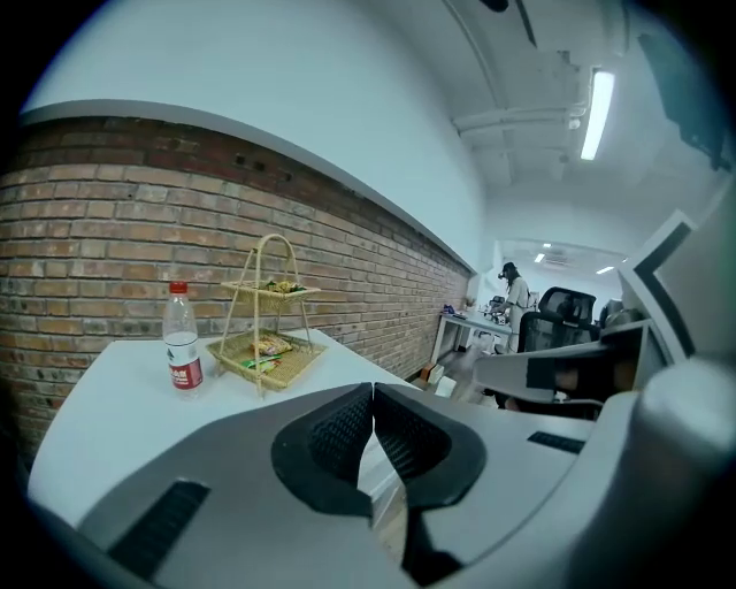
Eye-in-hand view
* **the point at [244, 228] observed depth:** 50.5 centimeters.
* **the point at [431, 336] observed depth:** 191.8 centimeters.
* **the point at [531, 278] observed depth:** 402.7 centimeters.
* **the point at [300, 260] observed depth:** 68.5 centimeters.
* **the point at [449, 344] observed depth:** 255.6 centimeters.
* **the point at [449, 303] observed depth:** 214.9 centimeters.
